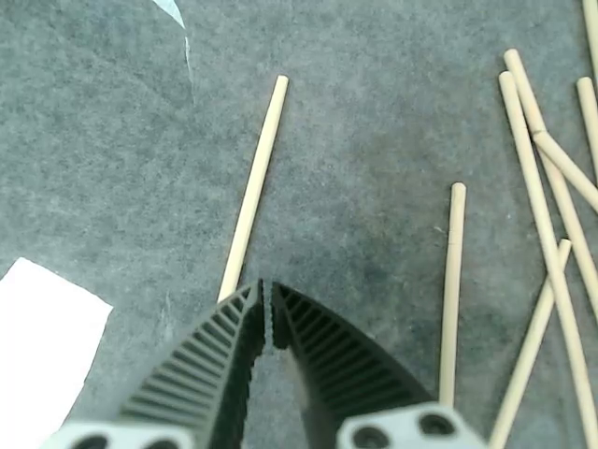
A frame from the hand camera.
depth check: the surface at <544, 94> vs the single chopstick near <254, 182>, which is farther the surface at <544, 94>
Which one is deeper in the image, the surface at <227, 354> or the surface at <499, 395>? the surface at <499, 395>
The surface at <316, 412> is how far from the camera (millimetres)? 83 millimetres
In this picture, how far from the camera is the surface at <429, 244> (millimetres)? 178 millimetres
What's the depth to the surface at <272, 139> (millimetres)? 165 millimetres
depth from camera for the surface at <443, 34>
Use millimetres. 182 millimetres
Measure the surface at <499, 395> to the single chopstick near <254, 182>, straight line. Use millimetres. 139 millimetres
